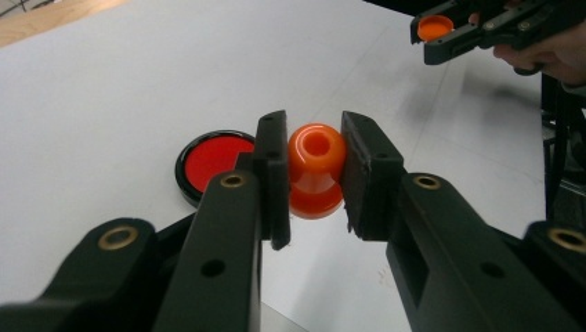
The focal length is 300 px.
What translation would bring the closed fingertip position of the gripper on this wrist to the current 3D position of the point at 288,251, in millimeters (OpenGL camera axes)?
(-8, -58, -82)

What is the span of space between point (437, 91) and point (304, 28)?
18.0cm

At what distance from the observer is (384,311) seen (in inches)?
6.77

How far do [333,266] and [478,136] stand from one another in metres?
0.201

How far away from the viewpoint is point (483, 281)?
47mm

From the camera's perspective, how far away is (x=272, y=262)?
0.602 feet

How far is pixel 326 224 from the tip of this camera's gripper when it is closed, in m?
0.108

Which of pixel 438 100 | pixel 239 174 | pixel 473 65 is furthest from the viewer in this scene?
pixel 473 65

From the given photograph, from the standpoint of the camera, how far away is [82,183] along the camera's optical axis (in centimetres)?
20.3

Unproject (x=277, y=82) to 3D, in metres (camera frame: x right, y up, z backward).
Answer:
(-0.016, 0.084, -0.301)

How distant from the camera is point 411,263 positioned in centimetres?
7.2

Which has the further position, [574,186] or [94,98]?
[574,186]

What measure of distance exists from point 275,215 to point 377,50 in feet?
1.122

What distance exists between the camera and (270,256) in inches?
7.32

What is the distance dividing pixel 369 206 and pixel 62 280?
6.7cm

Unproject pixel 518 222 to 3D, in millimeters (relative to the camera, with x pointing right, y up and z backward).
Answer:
(170, -42, -224)

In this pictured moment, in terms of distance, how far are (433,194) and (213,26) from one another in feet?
1.176

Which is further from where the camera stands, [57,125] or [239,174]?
[57,125]

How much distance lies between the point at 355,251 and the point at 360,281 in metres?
0.020

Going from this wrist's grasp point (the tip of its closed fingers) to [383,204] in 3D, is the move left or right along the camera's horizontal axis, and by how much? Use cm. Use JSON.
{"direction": "right", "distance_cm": 2.0}

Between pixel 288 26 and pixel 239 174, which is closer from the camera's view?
pixel 239 174

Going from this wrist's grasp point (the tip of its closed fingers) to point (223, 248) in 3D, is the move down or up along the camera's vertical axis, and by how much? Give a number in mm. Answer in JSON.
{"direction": "down", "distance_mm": 19}

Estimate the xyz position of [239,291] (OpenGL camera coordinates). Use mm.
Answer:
(-8, -19, -45)

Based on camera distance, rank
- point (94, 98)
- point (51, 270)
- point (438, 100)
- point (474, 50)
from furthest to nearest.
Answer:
point (474, 50)
point (438, 100)
point (94, 98)
point (51, 270)

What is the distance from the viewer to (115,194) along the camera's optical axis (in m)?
0.201

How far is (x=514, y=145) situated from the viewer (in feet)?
0.917

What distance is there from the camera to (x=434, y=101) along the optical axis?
310mm
